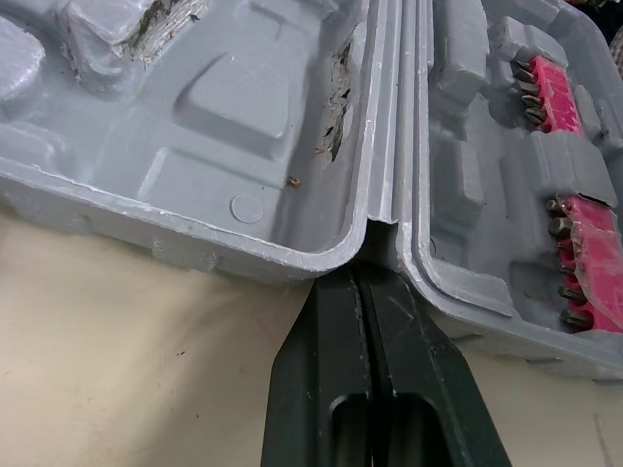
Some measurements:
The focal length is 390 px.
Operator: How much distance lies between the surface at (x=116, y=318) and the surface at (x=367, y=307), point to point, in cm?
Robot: Around 5.3 cm
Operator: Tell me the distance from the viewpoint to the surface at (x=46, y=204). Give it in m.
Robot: Around 0.064 m
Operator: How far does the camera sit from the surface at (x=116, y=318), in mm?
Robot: Around 83 mm
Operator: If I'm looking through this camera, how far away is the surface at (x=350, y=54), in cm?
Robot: Around 11.3 cm
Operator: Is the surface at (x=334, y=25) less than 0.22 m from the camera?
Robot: Yes
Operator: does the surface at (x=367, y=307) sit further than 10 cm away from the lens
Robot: No
